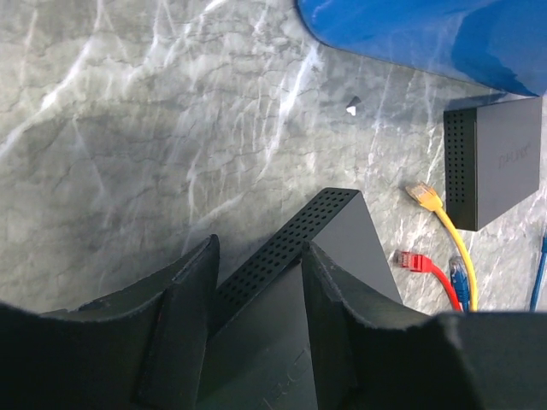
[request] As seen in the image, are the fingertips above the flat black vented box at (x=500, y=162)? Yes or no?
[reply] no
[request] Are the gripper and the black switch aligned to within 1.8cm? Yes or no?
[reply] no
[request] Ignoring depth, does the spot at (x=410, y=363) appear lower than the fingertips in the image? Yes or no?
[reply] yes
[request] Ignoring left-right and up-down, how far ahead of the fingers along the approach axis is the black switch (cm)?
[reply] 1.9cm
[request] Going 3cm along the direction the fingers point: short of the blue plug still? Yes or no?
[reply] yes
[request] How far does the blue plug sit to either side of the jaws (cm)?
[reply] 17.5cm to the right
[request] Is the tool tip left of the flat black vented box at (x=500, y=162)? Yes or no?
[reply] yes
